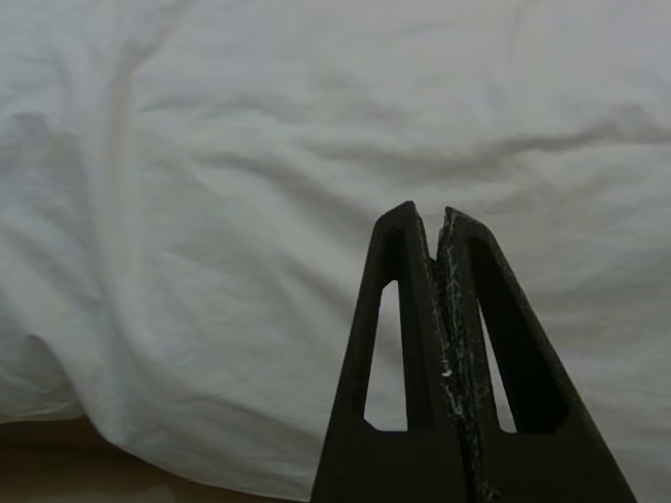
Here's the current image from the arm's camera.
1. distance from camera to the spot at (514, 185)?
~17.6 in.
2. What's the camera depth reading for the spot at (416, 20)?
~19.4 in.
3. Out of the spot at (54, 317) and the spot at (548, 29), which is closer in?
The spot at (548, 29).
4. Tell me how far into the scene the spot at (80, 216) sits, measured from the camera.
~20.7 in.
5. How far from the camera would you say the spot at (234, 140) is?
~19.5 in.
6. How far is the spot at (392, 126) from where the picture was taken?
~18.3 in.
